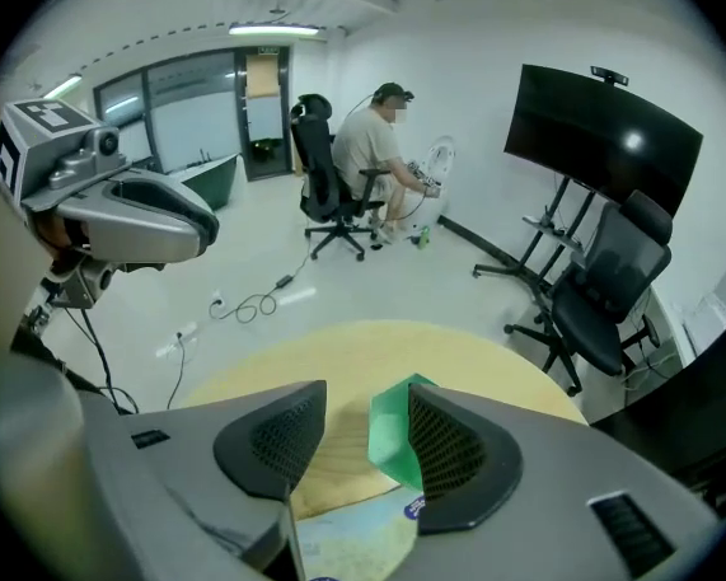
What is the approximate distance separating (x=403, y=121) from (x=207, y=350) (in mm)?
4851

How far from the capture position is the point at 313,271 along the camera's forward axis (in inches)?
95.45

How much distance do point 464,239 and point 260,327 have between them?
3.360 m

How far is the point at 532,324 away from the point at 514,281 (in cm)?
74.9

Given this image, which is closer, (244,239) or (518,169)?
(518,169)

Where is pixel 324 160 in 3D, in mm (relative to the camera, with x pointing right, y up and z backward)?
(-371, 1282, -1645)

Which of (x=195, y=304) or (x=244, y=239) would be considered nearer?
(x=195, y=304)

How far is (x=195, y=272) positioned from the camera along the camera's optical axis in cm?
236.2

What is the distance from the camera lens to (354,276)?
2377 mm

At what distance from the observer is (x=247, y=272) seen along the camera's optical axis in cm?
239.0

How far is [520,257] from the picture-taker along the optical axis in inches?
95.61

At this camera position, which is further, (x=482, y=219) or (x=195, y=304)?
(x=482, y=219)

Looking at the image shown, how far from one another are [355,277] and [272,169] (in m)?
5.754

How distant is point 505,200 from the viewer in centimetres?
227.3

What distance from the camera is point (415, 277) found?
2.395 meters

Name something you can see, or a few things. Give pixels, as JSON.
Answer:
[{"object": "blue-printed pouch", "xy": [352, 540]}]

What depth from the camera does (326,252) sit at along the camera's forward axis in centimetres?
268.8

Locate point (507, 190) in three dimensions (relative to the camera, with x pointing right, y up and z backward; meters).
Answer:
(2.088, 1.432, -2.178)
